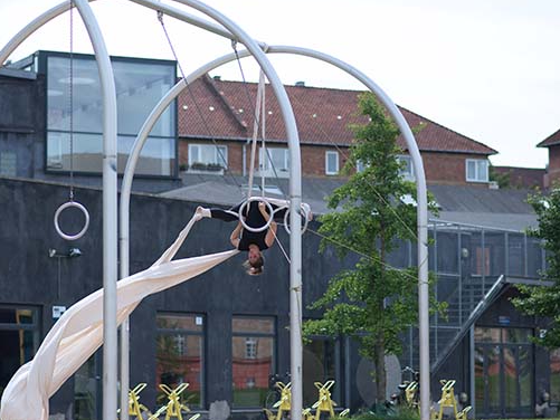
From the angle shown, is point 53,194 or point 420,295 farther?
point 53,194

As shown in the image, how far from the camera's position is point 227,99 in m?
72.8

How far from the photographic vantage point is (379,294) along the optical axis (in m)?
28.7

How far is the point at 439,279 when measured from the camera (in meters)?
35.9

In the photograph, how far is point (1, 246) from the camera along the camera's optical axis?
27.8m

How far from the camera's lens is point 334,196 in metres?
28.7

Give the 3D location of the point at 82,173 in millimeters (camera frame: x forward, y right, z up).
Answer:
(37215, -5213, 957)

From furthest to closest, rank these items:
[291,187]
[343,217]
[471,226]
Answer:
[471,226] > [343,217] > [291,187]

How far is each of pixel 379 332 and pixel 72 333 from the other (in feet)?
40.4

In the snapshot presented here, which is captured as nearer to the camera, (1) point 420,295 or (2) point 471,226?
(1) point 420,295

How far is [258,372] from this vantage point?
33.3 m

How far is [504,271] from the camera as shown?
36.9m

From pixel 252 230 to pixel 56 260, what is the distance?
39.7ft

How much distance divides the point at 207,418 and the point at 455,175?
48.8 meters

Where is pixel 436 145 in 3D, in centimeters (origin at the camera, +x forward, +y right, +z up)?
(7810, 863, 355)

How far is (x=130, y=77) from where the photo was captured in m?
38.3

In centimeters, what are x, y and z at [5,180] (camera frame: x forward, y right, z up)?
(2790, -543, 59)

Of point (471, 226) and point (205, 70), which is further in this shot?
point (471, 226)

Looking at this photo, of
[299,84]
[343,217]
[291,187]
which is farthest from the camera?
[299,84]

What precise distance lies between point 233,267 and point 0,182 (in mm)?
6675

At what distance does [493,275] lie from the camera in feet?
121

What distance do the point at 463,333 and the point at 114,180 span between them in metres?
22.4

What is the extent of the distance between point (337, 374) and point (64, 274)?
28.8ft
